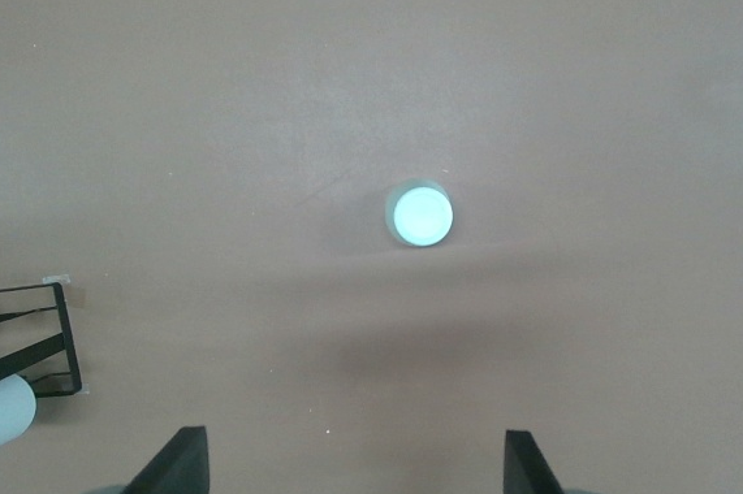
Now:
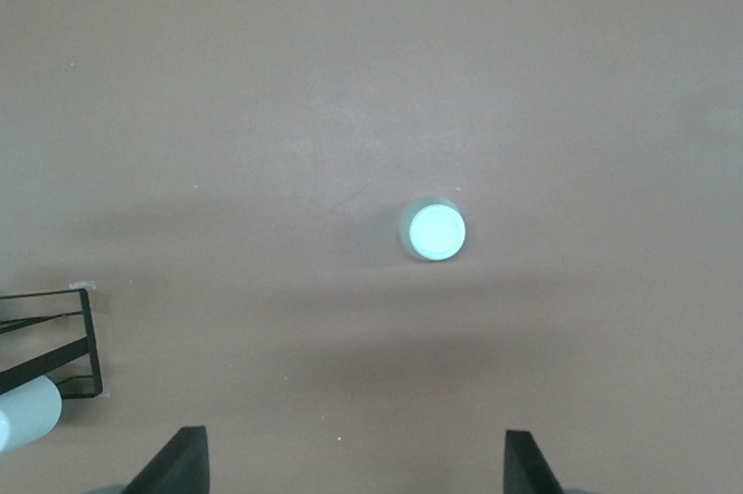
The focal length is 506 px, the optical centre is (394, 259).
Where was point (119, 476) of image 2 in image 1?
[101, 473]
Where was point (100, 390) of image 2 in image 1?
[79, 387]
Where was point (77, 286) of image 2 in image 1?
[51, 280]
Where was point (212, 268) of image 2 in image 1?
[191, 258]
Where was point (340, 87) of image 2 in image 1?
[319, 66]
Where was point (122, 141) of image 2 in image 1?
[92, 127]
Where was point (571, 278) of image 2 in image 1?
[565, 262]
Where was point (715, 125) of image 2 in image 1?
[712, 99]
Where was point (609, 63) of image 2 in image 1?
[602, 35]
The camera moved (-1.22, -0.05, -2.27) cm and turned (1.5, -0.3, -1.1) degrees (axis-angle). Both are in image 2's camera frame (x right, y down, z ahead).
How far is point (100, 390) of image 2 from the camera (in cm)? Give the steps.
In image 1: (79, 387)
Lens distortion: small
Corrected for the turn = (79, 387) rotated by (-1.5, 0.3, 1.1) degrees = (78, 395)
Shift in x = 78 - 100 = -22 px
Pixels from centre = 78 - 394 = -316 px
Depth = (focal length * move right - pixels from centre * move ahead) / shift = (506 * (-1.22) - (-316) * (-2.27)) / (-22) = (-617.32 - 717.32) / (-22) = -1334.64 / (-22) = 60.7 cm
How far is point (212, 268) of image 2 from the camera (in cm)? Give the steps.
In image 1: (191, 258)
Lens distortion: small
Corrected for the turn = (191, 258) rotated by (-1.5, 0.3, 1.1) degrees = (194, 267)
Shift in x = 194 - 212 = -18 px
Pixels from centre = 194 - 394 = -200 px
Depth = (focal length * move right - pixels from centre * move ahead) / shift = (506 * (-1.22) - (-200) * (-2.27)) / (-18) = (-617.32 - 454) / (-18) = -1071.32 / (-18) = 59.5 cm
